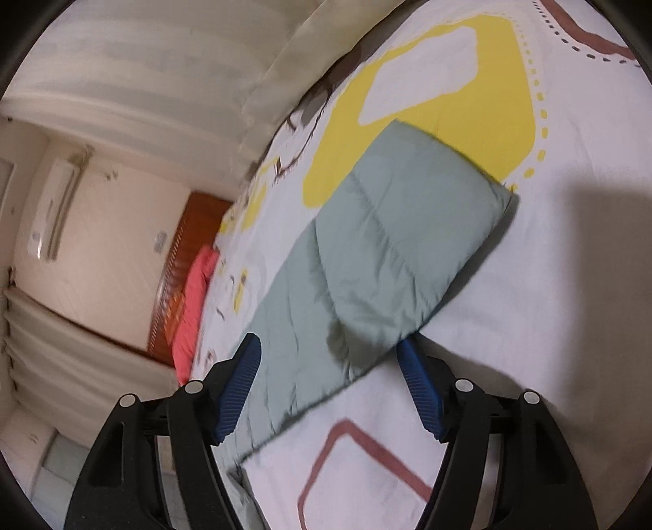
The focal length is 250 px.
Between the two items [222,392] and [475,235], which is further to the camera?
[475,235]

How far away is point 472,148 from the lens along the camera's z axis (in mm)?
105

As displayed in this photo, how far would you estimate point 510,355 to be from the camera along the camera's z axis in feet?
0.234

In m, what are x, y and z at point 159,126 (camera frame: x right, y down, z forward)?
(-0.593, -0.514, 0.604)

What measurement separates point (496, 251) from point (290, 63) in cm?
43.1

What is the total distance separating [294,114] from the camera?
47.7 cm

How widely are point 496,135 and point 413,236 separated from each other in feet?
0.239

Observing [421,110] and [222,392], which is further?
[421,110]

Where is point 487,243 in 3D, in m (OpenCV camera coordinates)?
(0.069, -0.014, 0.093)

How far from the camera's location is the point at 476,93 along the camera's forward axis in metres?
0.103

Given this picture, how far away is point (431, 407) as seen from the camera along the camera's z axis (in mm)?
68

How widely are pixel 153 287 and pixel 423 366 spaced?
2.087 m

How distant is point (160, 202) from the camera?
157.9 centimetres

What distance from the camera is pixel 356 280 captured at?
0.135 meters

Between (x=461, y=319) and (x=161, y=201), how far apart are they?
211.6cm

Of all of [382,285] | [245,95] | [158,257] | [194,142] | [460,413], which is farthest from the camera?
[158,257]

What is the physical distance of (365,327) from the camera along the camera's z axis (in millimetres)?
121
